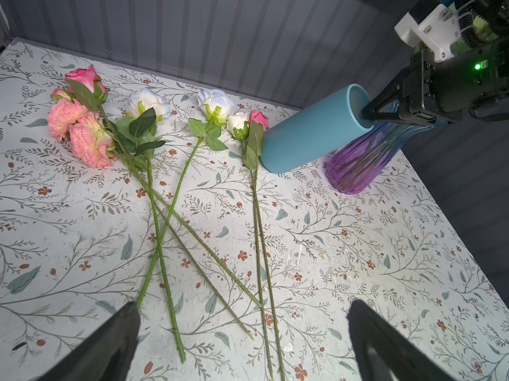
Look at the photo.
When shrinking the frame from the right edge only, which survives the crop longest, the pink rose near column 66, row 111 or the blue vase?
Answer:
the pink rose
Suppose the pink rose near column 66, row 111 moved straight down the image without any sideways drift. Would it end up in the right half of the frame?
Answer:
no
